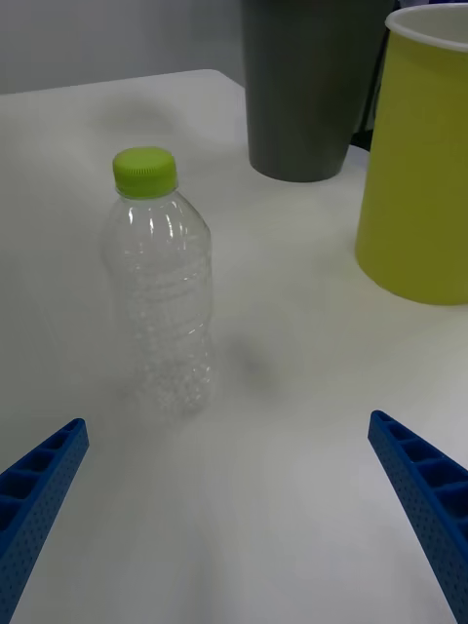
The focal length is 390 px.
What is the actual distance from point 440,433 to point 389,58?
30.9cm

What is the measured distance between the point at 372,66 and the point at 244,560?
57.7cm

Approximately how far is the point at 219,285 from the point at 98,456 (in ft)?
0.718

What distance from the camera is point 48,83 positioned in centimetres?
158.5

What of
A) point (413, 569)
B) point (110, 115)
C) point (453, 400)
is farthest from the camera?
point (110, 115)

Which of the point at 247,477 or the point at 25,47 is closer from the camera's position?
the point at 247,477

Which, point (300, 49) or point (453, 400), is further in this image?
point (300, 49)

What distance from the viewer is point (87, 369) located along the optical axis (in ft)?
1.150

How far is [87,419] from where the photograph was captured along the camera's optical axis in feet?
1.033

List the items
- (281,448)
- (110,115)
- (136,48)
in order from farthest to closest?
(136,48), (110,115), (281,448)

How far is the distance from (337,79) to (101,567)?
0.558 meters

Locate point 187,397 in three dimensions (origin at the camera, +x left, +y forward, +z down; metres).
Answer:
(0.037, 0.332, 0.071)

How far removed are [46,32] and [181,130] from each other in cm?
121.6

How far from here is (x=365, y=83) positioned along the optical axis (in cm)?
50.4

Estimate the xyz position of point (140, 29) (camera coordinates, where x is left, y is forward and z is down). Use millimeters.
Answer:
(377, 1602, -1211)

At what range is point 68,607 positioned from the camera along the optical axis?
228 mm

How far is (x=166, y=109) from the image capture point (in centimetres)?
81.6

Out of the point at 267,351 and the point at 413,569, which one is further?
the point at 267,351

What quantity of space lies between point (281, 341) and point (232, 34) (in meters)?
1.944

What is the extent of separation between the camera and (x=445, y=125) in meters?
0.287

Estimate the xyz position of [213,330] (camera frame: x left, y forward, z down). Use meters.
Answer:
(0.017, 0.387, 0.015)

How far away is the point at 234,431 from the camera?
1.020ft

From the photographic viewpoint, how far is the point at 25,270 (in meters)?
0.446
